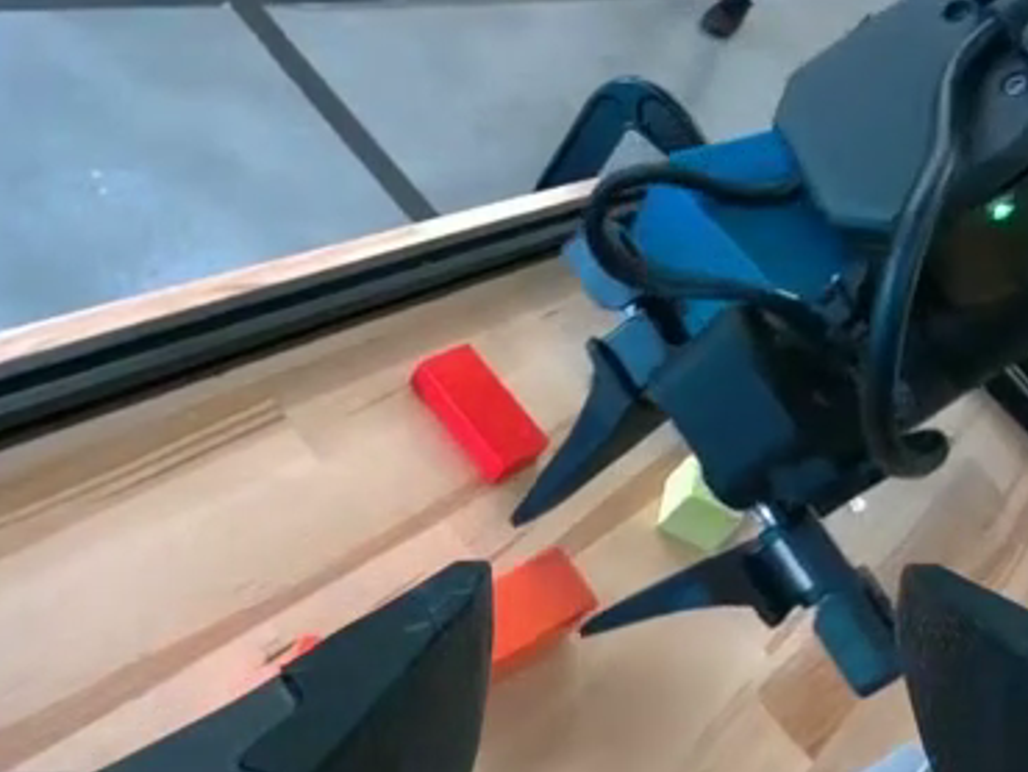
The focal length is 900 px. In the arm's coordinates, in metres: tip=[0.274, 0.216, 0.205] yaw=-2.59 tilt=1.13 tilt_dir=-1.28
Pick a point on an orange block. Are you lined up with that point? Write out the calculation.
Orange block: at (543, 587)
Where the gripper would land if lowered vertically: below the image
Offset right in the image ≈ 0.053 m
Offset up in the image ≈ 0.127 m
Image right, in the arm's axes = (cos(yaw), sin(yaw)) = (cos(-2.59), sin(-2.59)) = (-0.852, -0.524)
Image up, in the arm's axes = (-sin(yaw), cos(yaw)) = (0.524, -0.852)
Move = offset right × image right + offset up × image up = 0.053 × (-0.852, -0.524) + 0.127 × (0.524, -0.852) = (0.021, -0.136) m
Target = tip + move = (0.274, 0.216) + (0.021, -0.136) = (0.295, 0.080) m
Distance to move = √(0.021² + (-0.136)²) = 0.138 m
Lined up (within 0.02 m)? 0.138 ≥ 0.02, so no
